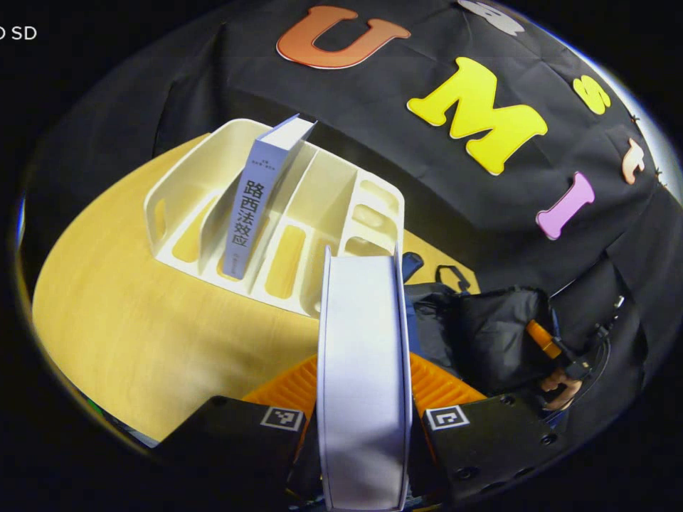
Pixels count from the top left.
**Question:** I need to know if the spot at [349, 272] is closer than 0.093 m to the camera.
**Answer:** no

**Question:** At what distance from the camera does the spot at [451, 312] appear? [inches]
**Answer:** approx. 18.2 in

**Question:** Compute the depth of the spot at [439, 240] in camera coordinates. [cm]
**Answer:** approx. 73.3 cm

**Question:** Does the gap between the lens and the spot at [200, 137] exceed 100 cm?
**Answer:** no

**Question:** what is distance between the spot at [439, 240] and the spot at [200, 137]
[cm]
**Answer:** approx. 86.3 cm

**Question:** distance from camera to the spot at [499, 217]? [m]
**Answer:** approx. 0.600 m

